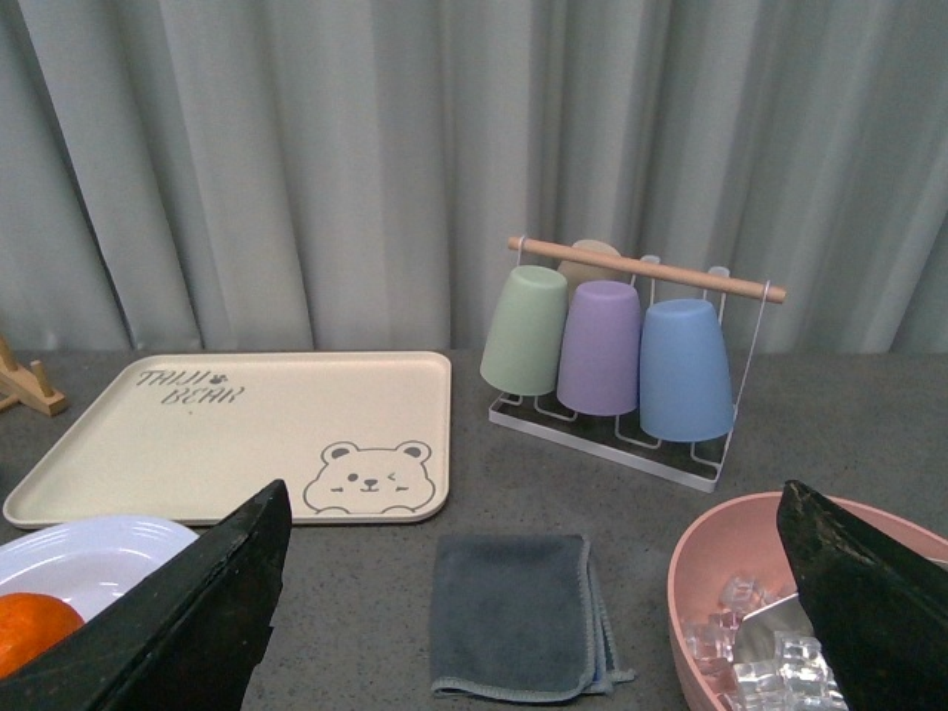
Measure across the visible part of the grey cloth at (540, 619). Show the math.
Real size ≈ 12.5 cm
Edge pixels: (430, 619), (608, 619)
Size in the image = 608 - 430 = 178 px
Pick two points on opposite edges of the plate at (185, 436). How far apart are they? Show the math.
Real size ≈ 39.5 cm
Edge pixels: (58, 442), (448, 436)
Size in the image = sqrt((448 - 58)^2 + (442 - 436)^2) = 390 px
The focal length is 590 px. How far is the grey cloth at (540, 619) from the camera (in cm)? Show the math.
Distance = focal length * real size / size in the image = 590 * 12.5 / 178 = 41.4 cm
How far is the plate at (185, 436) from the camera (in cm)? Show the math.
Distance = focal length * real size / size in the image = 590 * 39.5 / 390 = 59.8 cm
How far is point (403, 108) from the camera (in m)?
0.612
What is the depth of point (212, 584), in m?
0.075
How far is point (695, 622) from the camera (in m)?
0.375
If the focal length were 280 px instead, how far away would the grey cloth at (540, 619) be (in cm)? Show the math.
Distance = focal length * real size / size in the image = 280 * 12.5 / 178 = 19.7 cm
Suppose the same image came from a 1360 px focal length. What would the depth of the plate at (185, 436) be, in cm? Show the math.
Distance = focal length * real size / size in the image = 1360 * 39.5 / 390 = 137.7 cm
